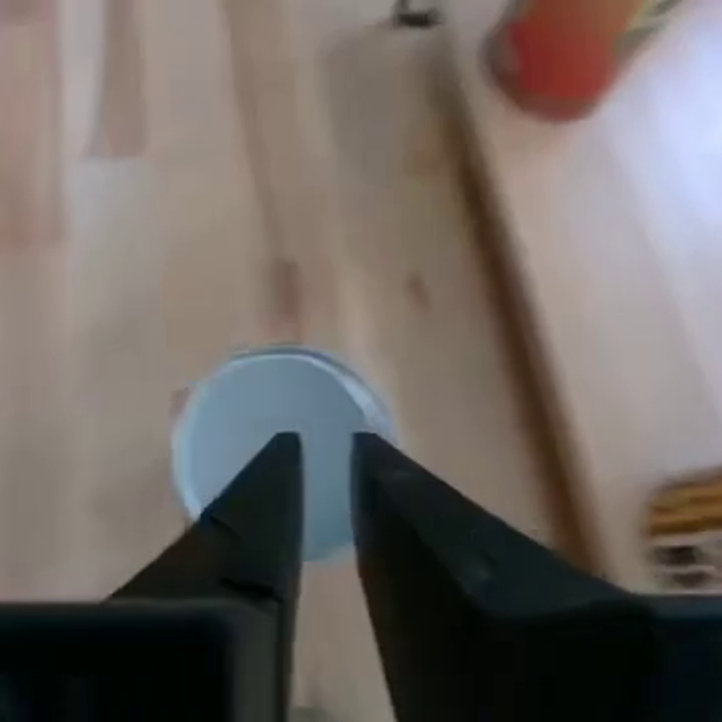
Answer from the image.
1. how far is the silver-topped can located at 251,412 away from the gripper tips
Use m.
approximately 0.102 metres
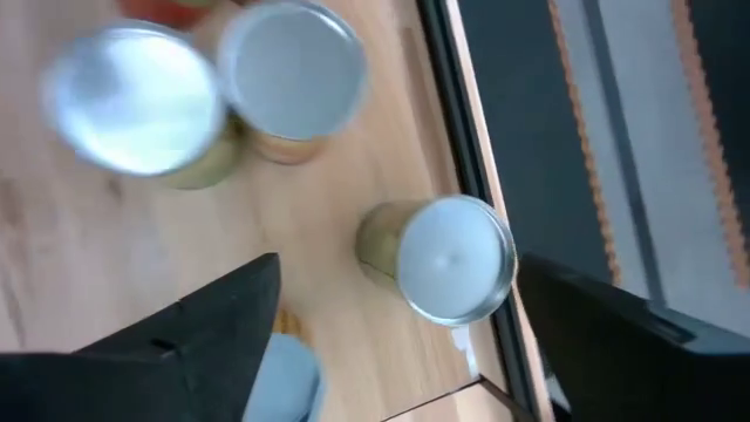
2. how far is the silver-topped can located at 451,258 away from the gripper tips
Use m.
approximately 0.095 metres
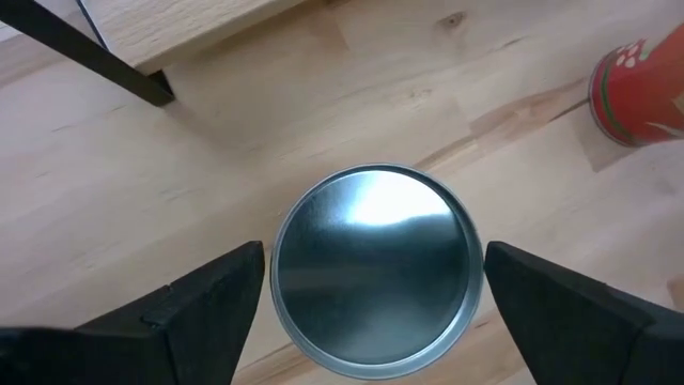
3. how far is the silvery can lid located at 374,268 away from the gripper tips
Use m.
approximately 0.004 metres
